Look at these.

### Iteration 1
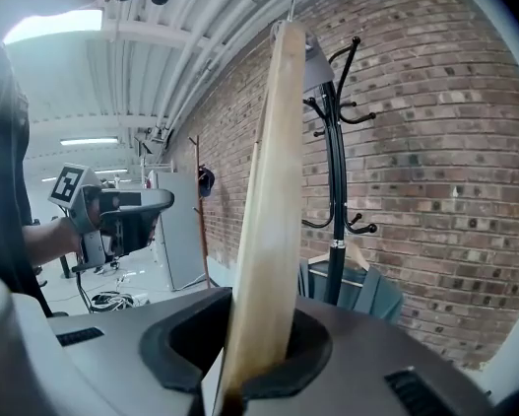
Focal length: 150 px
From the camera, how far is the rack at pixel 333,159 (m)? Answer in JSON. {"answer_m": 0.44}
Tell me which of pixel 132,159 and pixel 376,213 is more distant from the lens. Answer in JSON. {"answer": "pixel 132,159"}
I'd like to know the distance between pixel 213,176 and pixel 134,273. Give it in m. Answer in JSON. {"answer_m": 2.16}

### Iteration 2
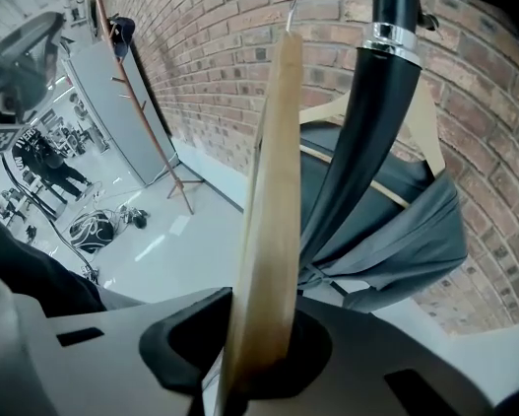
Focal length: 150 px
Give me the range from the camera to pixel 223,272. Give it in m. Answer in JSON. {"answer_m": 0.94}
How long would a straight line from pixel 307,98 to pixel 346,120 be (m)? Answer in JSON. {"answer_m": 0.36}
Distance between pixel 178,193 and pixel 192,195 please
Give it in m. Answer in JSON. {"answer_m": 0.17}
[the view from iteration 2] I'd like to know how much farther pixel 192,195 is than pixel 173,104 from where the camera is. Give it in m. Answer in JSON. {"answer_m": 0.40}
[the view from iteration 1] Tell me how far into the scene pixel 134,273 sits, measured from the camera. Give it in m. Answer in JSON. {"answer_m": 1.80}
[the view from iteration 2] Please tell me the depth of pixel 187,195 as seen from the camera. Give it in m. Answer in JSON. {"answer_m": 1.33}
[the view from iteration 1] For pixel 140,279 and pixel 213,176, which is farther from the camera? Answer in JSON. {"answer": "pixel 140,279"}
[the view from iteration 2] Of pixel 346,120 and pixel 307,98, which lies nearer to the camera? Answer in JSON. {"answer": "pixel 346,120"}
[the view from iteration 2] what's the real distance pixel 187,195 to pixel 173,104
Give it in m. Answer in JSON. {"answer_m": 0.81}
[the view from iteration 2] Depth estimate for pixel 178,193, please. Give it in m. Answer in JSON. {"answer_m": 1.35}
